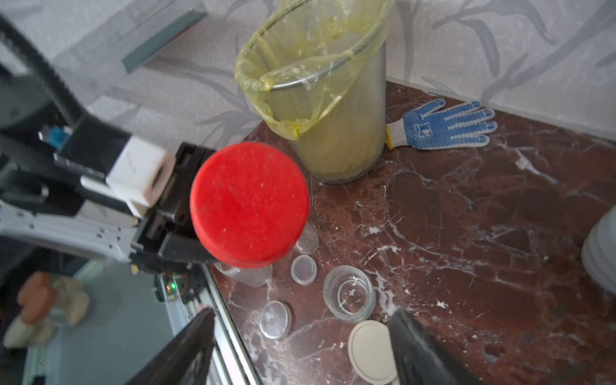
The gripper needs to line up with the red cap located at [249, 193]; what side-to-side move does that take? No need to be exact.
3 cm left to line up with the red cap located at [249, 193].
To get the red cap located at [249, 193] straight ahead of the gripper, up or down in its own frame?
In gripper coordinates, pointing straight at the red cap located at [249, 193] requires the gripper to move up.
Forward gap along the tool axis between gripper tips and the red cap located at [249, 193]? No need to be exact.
4 cm more.
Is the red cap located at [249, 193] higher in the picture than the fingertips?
Yes.
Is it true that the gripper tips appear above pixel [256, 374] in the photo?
Yes.
